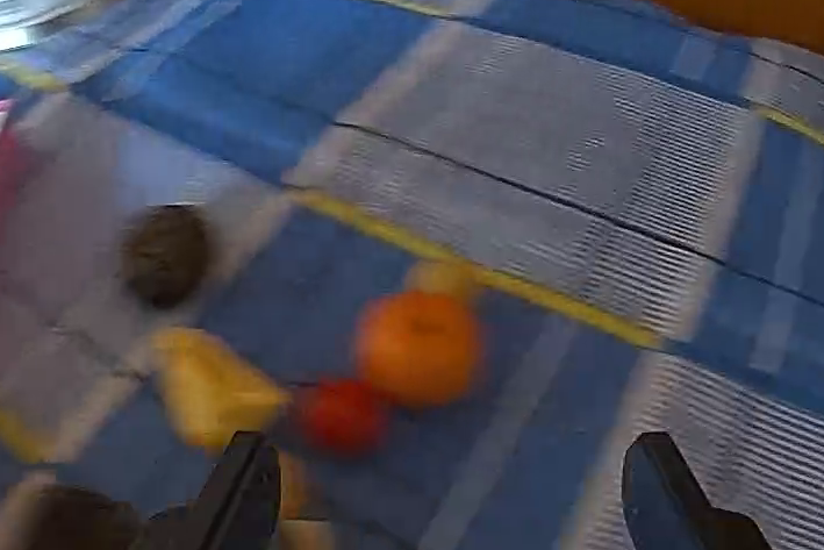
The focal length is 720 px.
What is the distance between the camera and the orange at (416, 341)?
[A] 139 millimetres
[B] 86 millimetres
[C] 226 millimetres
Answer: [C] 226 millimetres
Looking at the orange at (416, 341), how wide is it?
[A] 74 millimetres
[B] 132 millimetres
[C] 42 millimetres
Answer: [C] 42 millimetres
